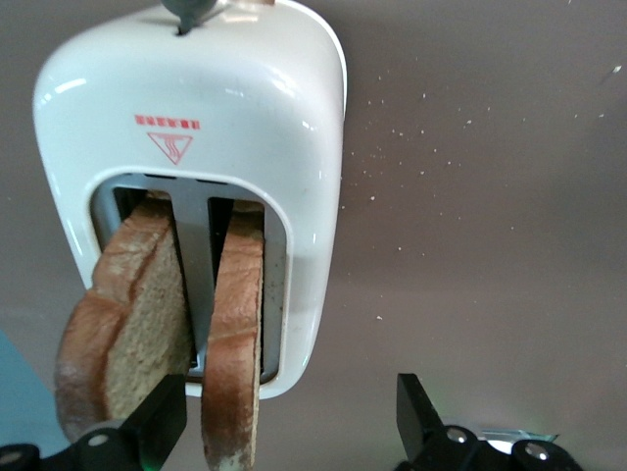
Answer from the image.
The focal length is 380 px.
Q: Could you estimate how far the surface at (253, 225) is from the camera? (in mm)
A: 182 millimetres
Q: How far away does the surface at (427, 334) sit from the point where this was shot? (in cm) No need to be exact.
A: 45 centimetres
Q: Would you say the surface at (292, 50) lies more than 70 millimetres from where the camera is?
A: yes
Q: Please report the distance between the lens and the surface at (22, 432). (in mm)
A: 650 millimetres
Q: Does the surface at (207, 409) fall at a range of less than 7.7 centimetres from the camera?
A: no
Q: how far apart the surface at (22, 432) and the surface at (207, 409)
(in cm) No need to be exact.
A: 74 centimetres
